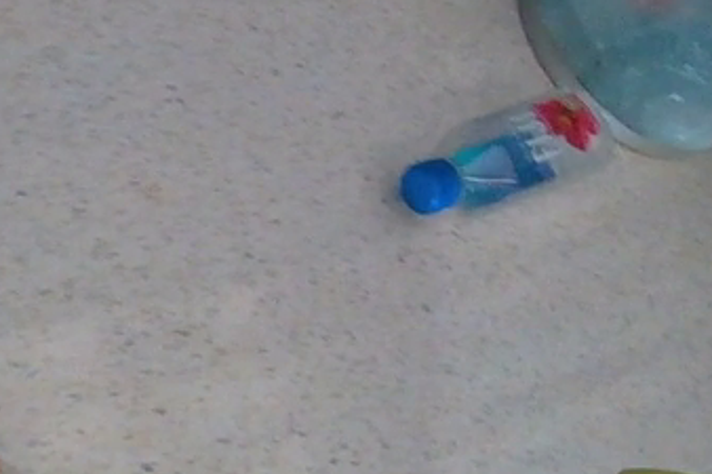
If you ran np.fliplr on the photo, which side would the blue-capped bottle at (496, 159) appear on, right or left? Answer: left
If the left half of the photo were blacked out, could you still see the blue-capped bottle at (496, 159)? Answer: yes
